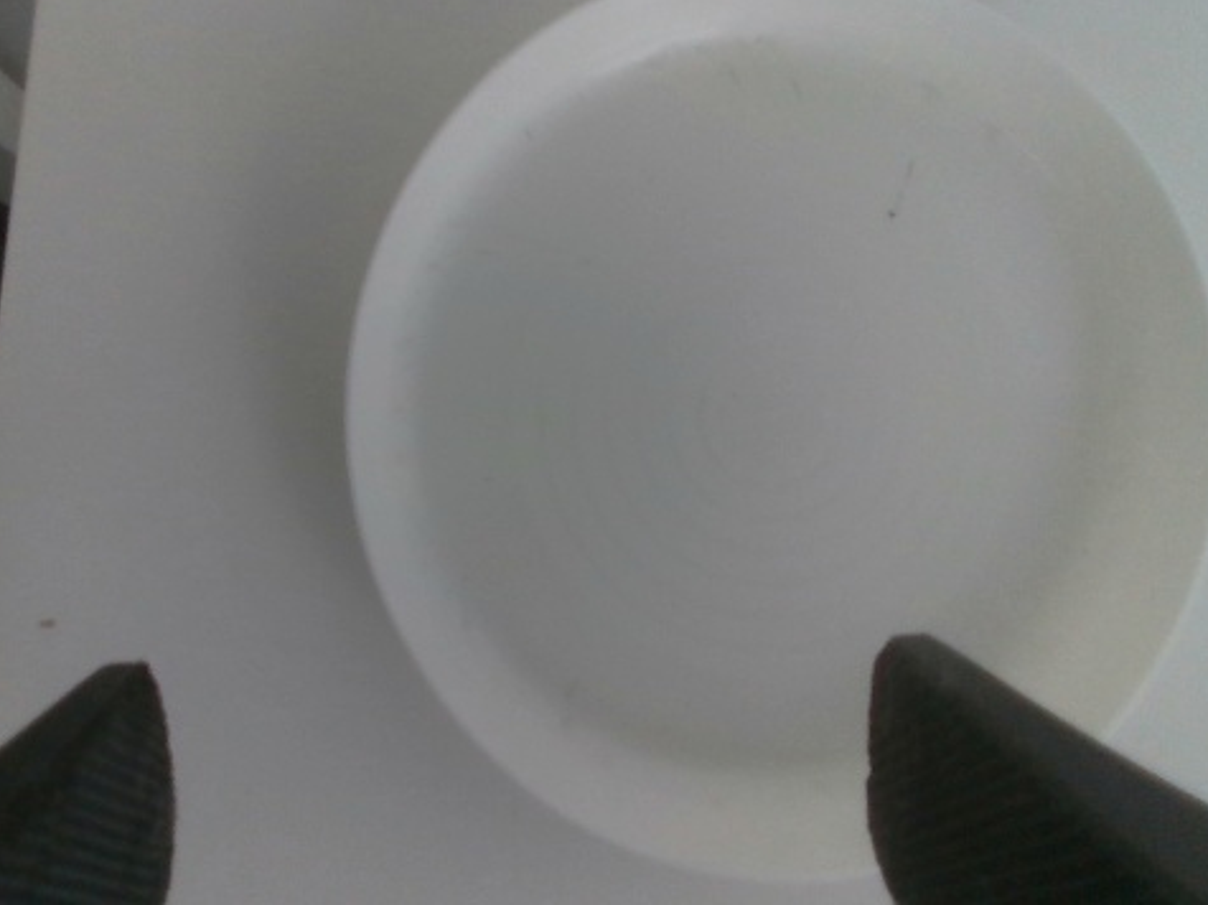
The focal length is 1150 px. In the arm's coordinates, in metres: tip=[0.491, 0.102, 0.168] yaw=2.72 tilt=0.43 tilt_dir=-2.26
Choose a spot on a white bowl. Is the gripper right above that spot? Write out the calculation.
White bowl: at (784, 387)
Going straight down, the gripper lands at: (437, 621)
Offset right in the image ≈ 0.080 m
Offset up in the image ≈ 0.050 m
Image right, in the arm's axes = (cos(yaw), sin(yaw)) = (cos(2.72), sin(2.72)) = (-0.912, 0.409)
Image up, in the arm's axes = (-sin(yaw), cos(yaw)) = (-0.409, -0.912)
Move = offset right × image right + offset up × image up = 0.080 × (-0.912, 0.409) + 0.050 × (-0.409, -0.912) = (-0.093, -0.013) m
Goal = tip + move = (0.491, 0.102) + (-0.093, -0.013) = (0.398, 0.089) m
Distance to move = √((-0.093)² + (-0.013)²) = 0.094 m
Lined up (within 0.02 m)? 0.094 ≥ 0.02, so no
